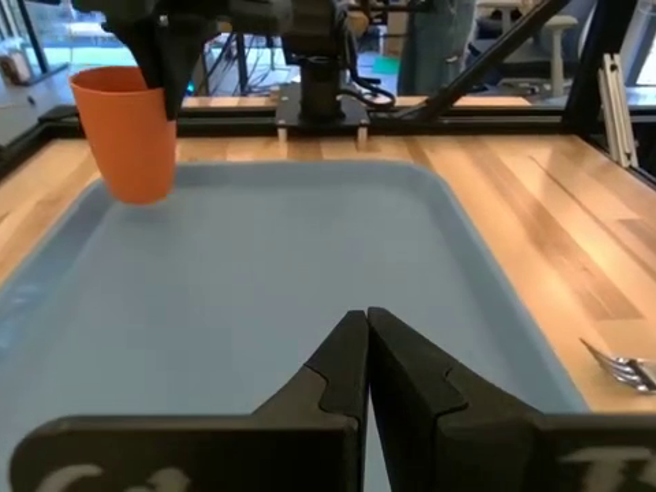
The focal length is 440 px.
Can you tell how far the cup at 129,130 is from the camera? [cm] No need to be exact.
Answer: 34cm, roughly.
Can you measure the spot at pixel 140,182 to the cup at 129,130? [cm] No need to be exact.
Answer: About 5cm, straight-line.
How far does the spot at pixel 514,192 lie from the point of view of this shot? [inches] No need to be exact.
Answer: The spot at pixel 514,192 sits about 19in away.
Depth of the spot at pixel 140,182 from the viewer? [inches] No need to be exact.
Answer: The spot at pixel 140,182 sits about 15in away.
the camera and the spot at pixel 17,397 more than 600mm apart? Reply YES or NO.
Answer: NO
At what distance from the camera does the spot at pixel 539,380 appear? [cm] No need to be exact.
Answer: Maybe 27cm.
